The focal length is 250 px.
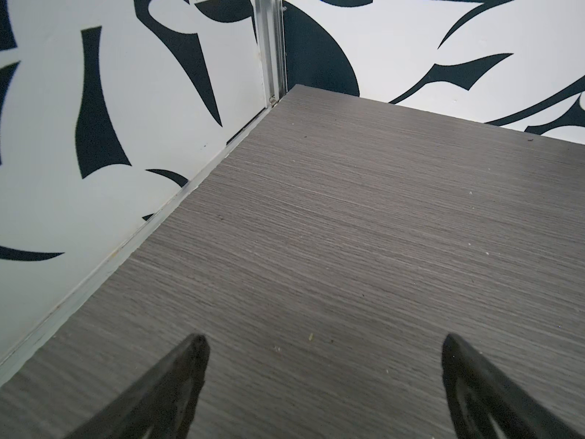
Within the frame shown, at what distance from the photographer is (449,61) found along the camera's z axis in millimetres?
326

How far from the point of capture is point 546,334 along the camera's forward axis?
0.15 m

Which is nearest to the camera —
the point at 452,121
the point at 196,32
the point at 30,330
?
the point at 30,330

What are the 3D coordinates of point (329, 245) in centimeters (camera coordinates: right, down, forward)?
(3.5, 2.1, 21.4)

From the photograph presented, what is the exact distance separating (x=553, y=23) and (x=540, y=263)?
290 mm

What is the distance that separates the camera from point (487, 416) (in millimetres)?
72

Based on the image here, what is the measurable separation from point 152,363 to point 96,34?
243 mm

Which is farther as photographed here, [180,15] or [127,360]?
[180,15]

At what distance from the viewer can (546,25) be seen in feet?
0.85

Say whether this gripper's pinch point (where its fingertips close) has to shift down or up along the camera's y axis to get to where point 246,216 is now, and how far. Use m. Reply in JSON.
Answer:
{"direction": "up", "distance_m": 0.050}

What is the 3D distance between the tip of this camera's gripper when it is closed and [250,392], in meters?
0.08

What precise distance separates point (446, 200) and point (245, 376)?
0.23m

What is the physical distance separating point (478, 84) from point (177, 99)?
0.41 metres

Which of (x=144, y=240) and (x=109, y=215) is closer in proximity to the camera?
(x=144, y=240)

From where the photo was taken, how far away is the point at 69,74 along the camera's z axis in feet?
0.69

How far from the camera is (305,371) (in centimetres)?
15.6

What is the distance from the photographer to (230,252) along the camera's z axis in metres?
0.22

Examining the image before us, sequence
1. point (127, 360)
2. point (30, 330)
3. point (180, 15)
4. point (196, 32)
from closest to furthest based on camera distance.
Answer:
point (127, 360)
point (30, 330)
point (180, 15)
point (196, 32)

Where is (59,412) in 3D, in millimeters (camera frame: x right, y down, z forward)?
(-128, 100, 157)

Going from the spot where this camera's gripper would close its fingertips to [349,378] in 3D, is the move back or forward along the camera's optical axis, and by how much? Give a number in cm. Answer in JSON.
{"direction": "forward", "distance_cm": 5.7}

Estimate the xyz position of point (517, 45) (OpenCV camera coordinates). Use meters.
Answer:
(0.297, -0.215, 0.282)

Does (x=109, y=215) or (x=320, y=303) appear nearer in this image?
(x=320, y=303)

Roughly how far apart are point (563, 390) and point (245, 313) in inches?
8.19

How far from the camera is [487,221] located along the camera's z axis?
219 millimetres

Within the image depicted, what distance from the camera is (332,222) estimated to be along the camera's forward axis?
230 millimetres

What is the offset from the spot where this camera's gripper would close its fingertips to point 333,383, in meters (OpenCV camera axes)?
(0.016, 0.046, 0.056)

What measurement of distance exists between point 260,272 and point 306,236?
5.0 cm
